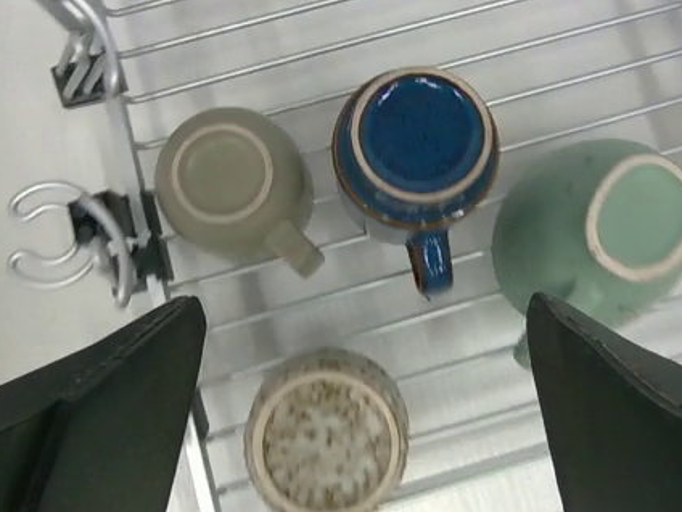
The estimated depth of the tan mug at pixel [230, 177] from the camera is 24.8 centimeters.
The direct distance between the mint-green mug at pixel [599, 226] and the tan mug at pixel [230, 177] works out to 14.3 centimeters.
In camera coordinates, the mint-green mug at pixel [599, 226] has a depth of 23.8 centimeters.
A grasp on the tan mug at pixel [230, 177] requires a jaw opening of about 6.4 centimeters.
